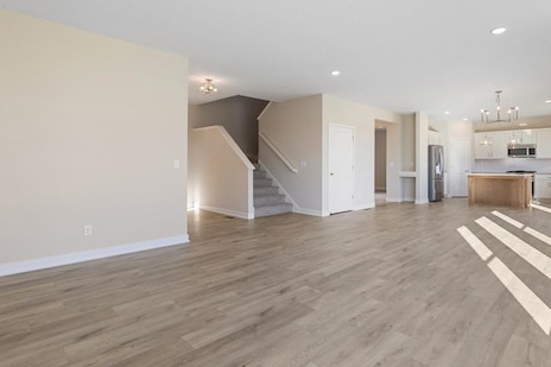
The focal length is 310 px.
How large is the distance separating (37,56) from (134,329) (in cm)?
318

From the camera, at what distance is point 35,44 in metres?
3.68

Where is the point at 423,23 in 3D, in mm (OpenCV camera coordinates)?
(1630, -1762, 3140)

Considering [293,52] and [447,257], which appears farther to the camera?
[293,52]

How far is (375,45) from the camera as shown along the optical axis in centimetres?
386

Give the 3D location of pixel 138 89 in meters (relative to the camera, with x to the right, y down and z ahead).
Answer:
(-1.79, -1.26, 4.37)

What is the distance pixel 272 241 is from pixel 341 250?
1.08m

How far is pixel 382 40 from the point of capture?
3696 mm

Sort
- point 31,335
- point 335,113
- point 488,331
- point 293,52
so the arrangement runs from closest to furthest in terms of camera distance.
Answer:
point 488,331 < point 31,335 < point 293,52 < point 335,113

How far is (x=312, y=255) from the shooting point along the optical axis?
3913 millimetres

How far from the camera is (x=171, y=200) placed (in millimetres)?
4736

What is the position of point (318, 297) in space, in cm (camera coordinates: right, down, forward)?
(39, 98, 271)

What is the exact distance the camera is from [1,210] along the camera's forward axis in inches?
142

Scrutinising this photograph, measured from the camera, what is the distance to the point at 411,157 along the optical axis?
9008mm

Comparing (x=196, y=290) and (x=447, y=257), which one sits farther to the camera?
(x=447, y=257)

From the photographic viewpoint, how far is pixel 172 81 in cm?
465

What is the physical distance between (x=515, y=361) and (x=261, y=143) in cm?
723

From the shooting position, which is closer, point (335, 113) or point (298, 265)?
point (298, 265)

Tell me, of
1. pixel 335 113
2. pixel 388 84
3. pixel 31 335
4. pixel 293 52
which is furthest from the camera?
pixel 335 113

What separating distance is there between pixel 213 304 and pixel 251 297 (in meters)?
0.31

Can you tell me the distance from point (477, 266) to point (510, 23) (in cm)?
270

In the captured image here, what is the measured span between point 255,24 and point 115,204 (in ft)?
9.28

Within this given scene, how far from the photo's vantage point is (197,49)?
433cm
